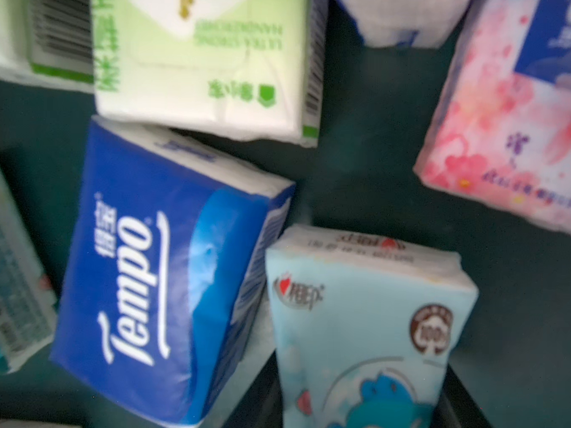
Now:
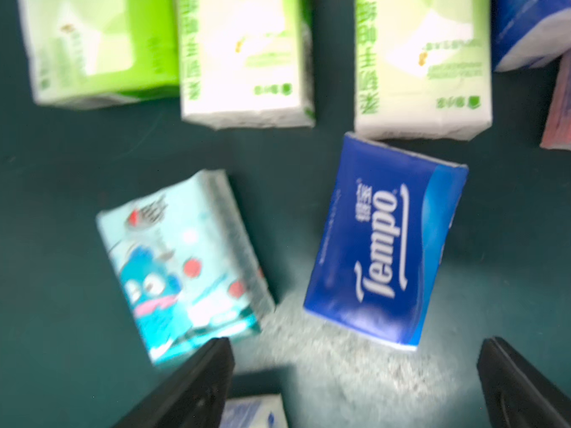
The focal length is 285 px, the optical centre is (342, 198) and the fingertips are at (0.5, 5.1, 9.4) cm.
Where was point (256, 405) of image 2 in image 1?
out of view
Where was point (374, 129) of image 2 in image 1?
[122, 118]
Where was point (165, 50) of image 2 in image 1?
out of view
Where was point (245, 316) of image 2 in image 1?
out of view
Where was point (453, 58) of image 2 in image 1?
[236, 11]
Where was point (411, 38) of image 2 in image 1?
out of view
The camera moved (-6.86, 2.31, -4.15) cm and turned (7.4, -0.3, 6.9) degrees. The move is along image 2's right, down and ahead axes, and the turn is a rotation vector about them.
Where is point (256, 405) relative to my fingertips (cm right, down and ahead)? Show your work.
Match in image 1: out of view, so can't triangulate
Depth ≈ 14.2 cm
Right of the camera ≈ -4.3 cm
Down from the camera ≈ 9.7 cm
Offset = (right, down, depth) − fingertips = (-4.3, 9.7, 14.2) − (0.5, 5.1, 9.4) = (-4.8, 4.6, 4.8) cm
If I closed now, would that point be between the fingertips? no
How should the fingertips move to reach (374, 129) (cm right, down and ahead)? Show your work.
Match in image 1: (122, 118)
Lens distortion: small
Without the rotation = (122, 118) rotated by (-7.4, 0.3, -6.9) degrees = (123, 183)
Parallax in x = 123 − 374 = -251 px
Pixels from centre = 123 − 342 = -219 px
Depth = (focal length × move right − pixels from centre × move ahead) ÷ parallax = (285 × (-6.86) − (-219) × (-4.15)) ÷ (-251) = (-1955.1 − 908.85) ÷ (-251) = -2863.95 ÷ (-251) = 11.4 cm
Right of the camera ≈ 1.3 cm
Down from the camera ≈ -2.6 cm
Offset = (right, down, depth) − fingertips = (1.3, -2.6, 11.4) − (0.5, 5.1, 9.4) = (0.8, -7.7, 2.0) cm
If I closed now, would that point be between the fingertips? no
